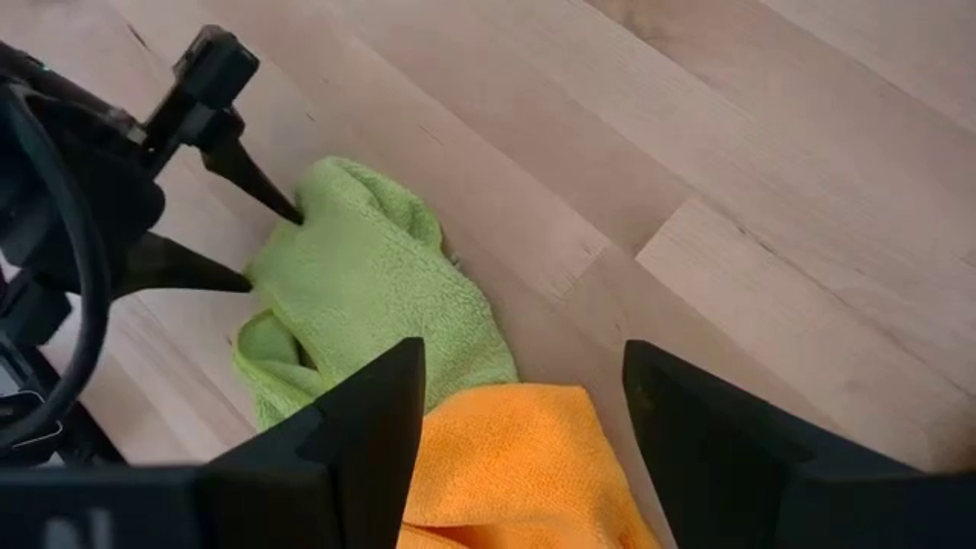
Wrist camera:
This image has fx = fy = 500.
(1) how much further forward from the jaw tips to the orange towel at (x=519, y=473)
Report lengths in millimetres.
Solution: roughly 91 mm
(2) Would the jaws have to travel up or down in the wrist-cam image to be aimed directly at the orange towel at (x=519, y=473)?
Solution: down
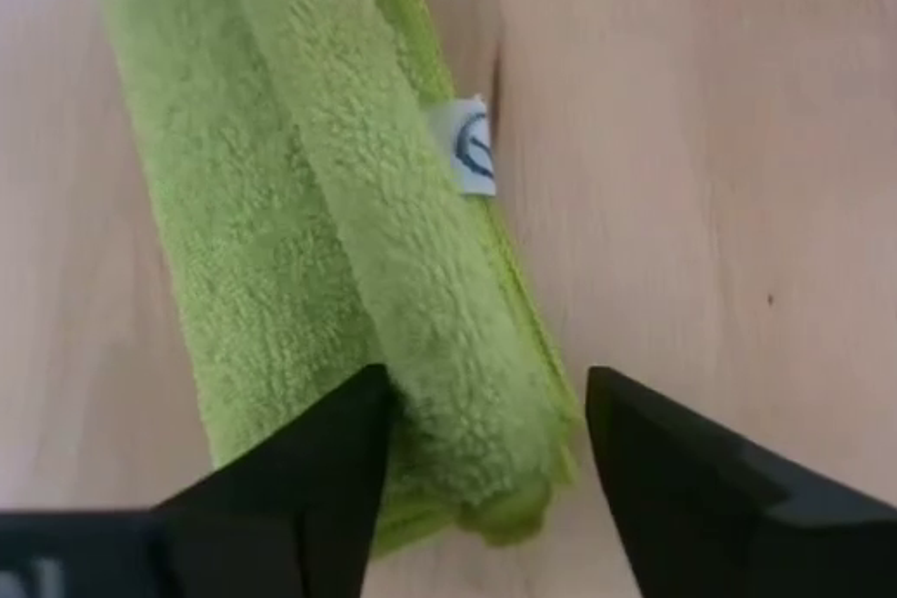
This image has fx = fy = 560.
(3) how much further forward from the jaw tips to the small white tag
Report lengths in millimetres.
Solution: roughly 24 mm
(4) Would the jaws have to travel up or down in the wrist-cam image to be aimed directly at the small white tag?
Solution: up
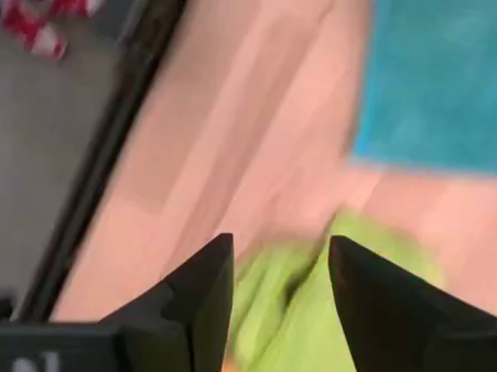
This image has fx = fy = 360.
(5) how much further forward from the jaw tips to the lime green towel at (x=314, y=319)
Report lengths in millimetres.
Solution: roughly 128 mm
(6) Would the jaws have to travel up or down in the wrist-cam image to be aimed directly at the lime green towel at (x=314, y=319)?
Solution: down
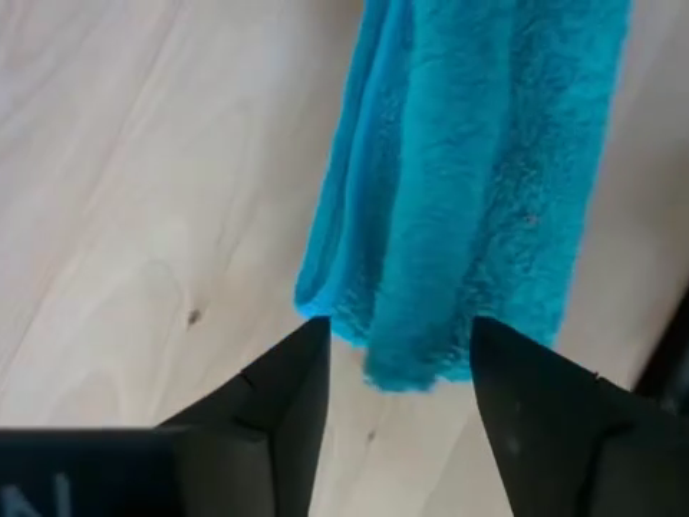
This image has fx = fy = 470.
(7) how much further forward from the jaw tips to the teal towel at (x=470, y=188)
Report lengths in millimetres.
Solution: roughly 18 mm
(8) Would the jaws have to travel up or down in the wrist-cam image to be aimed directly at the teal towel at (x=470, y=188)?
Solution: up
